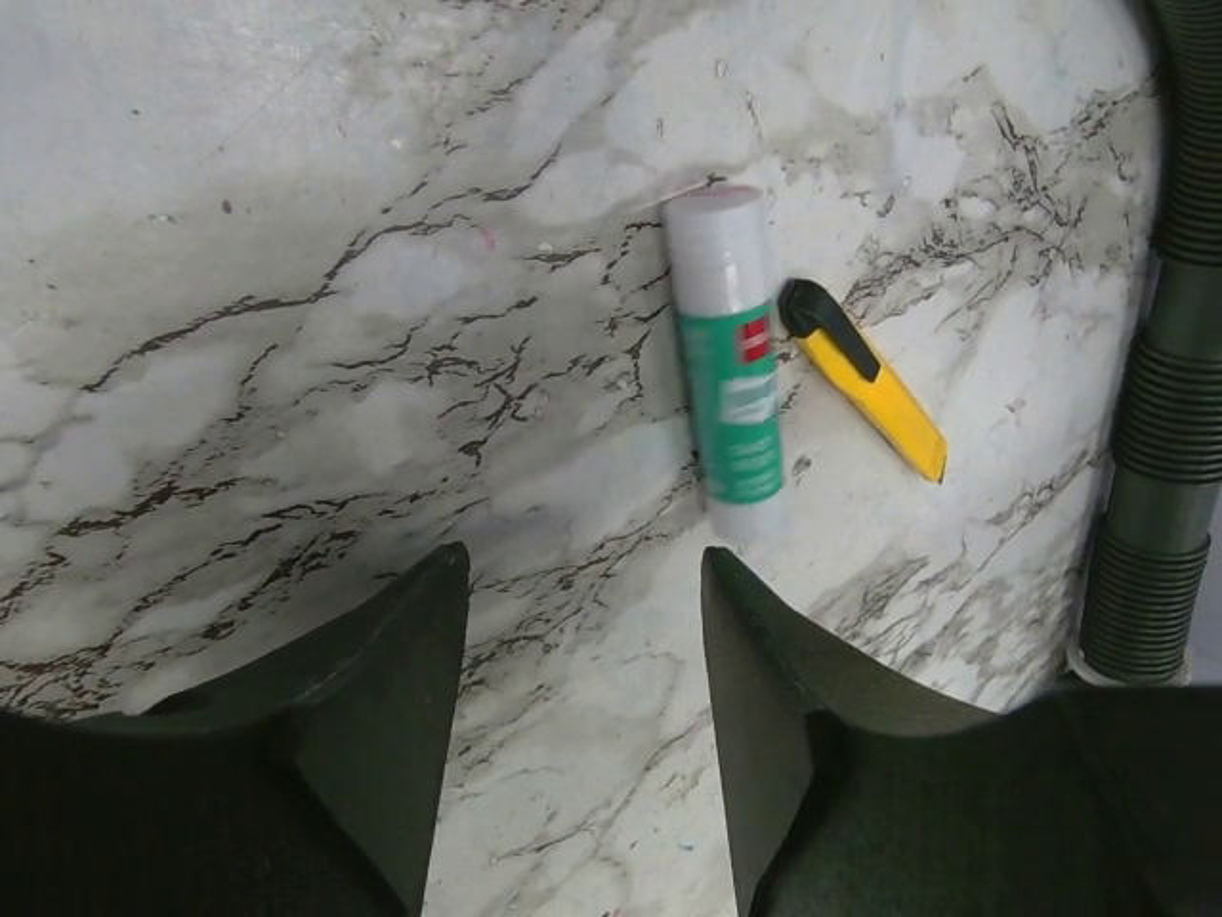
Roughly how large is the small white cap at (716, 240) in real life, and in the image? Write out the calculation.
Actual size ~ 2.6 cm
Edges: (709, 188), (727, 311)
Size in pixels = sqrt((727 - 709)**2 + (311 - 188)**2) = 124 px
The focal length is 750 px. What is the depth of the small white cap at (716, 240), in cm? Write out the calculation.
Depth = focal length * actual size / size in pixels = 750 * 2.6 / 124 = 15.7 cm
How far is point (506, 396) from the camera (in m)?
0.148
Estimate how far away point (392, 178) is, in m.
0.121
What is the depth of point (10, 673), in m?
0.112
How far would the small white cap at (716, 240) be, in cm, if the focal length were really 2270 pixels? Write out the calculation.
Depth = focal length * actual size / size in pixels = 2270 * 2.6 / 124 = 47.6 cm
